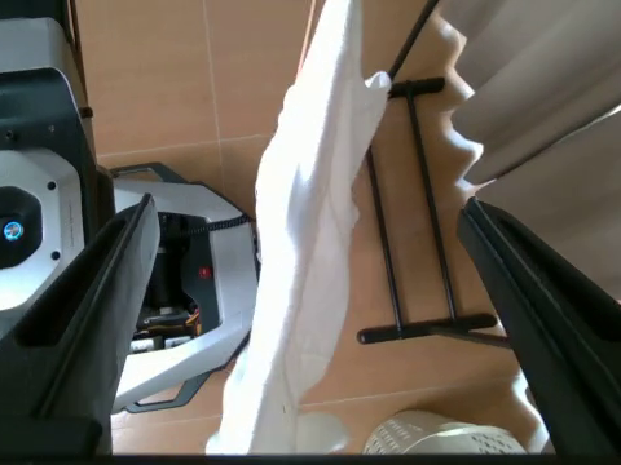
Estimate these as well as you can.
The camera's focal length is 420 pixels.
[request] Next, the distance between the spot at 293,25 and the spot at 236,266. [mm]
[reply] About 784mm.
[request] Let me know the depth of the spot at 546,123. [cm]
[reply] 99.2cm, roughly.
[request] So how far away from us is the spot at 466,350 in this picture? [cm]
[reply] Somewhere near 122.1cm.
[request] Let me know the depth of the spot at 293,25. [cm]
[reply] 126.5cm, roughly.
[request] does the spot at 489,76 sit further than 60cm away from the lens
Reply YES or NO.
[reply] YES
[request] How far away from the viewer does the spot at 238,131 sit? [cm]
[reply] I'd estimate 120.5cm.
